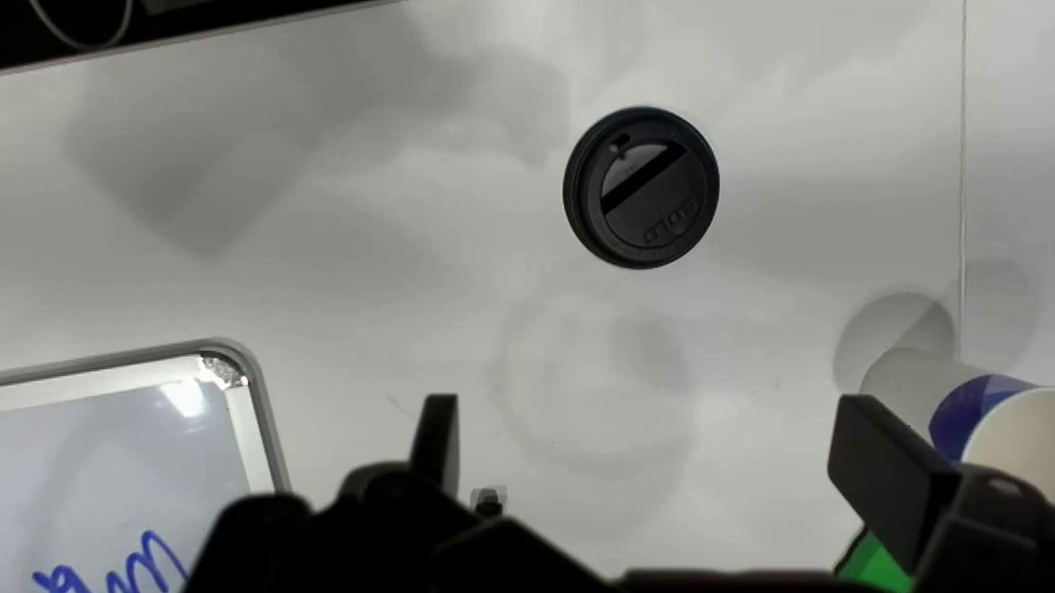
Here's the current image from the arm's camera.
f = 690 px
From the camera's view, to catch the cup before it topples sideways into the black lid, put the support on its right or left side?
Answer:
Left
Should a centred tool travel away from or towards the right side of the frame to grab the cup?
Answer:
Towards
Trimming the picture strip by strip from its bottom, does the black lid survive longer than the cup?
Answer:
Yes
